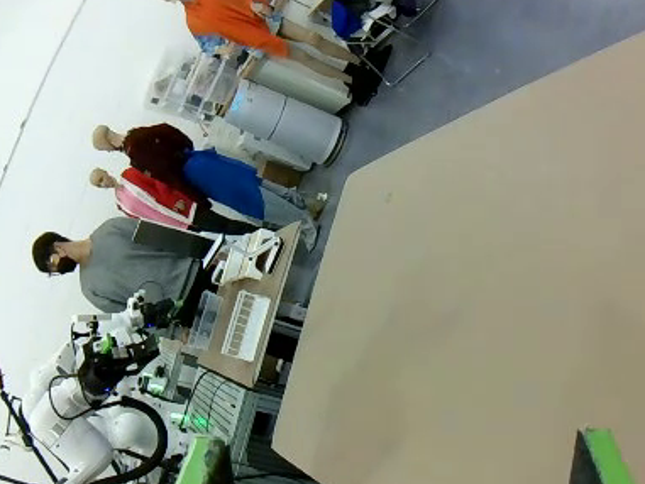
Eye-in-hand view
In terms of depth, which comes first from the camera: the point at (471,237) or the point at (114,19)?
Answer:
the point at (471,237)
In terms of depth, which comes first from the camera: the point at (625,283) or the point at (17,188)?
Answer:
the point at (625,283)
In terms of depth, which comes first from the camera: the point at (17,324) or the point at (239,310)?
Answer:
the point at (239,310)
